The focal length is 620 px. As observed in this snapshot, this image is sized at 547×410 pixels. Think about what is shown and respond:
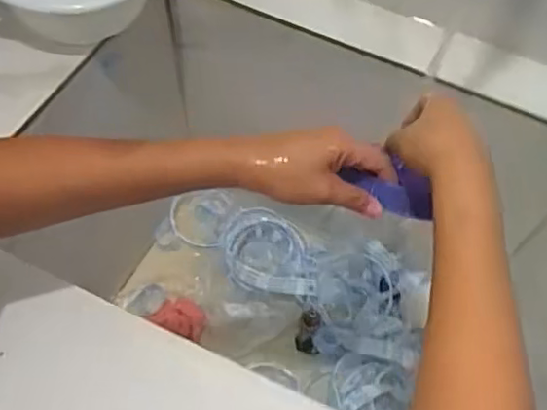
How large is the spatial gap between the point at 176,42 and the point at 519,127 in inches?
18.91

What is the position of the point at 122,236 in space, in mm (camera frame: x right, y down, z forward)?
(-250, 51, 1021)

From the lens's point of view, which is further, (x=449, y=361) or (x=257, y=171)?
(x=257, y=171)

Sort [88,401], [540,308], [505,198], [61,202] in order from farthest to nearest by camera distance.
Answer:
[540,308], [505,198], [88,401], [61,202]

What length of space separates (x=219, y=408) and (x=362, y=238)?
0.515 meters

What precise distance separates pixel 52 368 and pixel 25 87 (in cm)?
31.2

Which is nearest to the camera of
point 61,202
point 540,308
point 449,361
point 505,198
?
point 449,361

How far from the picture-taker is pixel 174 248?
1.029 meters

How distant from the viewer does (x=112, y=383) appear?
0.527m

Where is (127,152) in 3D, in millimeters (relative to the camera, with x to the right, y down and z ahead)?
(-105, -38, 443)

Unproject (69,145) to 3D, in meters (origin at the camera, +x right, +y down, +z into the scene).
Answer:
(-0.146, -0.043, 0.439)

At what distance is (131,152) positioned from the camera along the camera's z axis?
1.453ft

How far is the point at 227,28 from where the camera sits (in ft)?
2.760

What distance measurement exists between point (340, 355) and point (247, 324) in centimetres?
14.7

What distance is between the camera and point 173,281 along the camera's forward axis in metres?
0.997

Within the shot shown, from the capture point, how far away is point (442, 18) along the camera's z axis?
0.767 m

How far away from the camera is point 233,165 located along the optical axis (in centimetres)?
45.0

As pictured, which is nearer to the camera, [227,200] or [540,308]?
[540,308]

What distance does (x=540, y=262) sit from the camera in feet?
2.750

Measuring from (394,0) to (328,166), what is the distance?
40.9 centimetres

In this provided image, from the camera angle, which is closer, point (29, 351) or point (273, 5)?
point (29, 351)

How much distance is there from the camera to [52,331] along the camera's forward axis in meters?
0.535

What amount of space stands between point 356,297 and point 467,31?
44.6cm
